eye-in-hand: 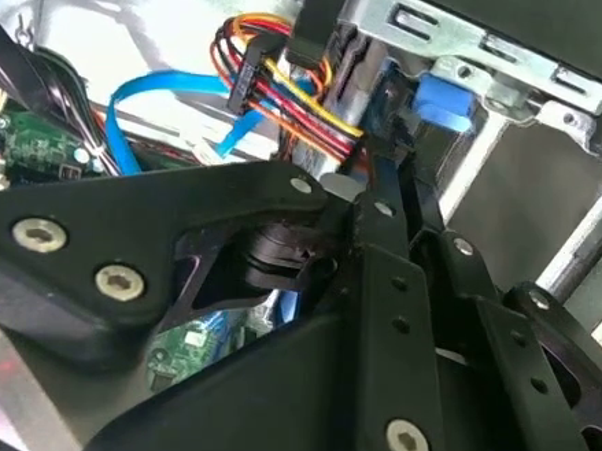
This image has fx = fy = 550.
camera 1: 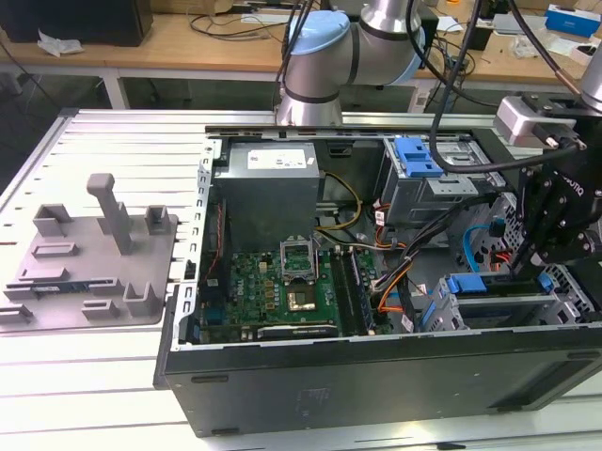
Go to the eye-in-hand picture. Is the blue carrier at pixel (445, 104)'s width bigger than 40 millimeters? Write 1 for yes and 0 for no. 0
